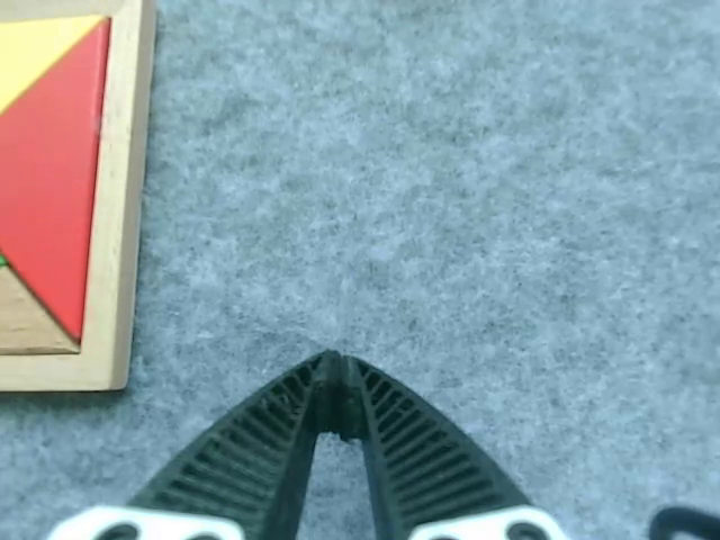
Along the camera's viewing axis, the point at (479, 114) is 15.0 cm out.
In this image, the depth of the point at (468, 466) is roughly 8.9 cm.
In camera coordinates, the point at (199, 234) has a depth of 15.0 cm.
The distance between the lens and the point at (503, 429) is 13.5 cm.
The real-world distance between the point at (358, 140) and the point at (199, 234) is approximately 5.5 cm.
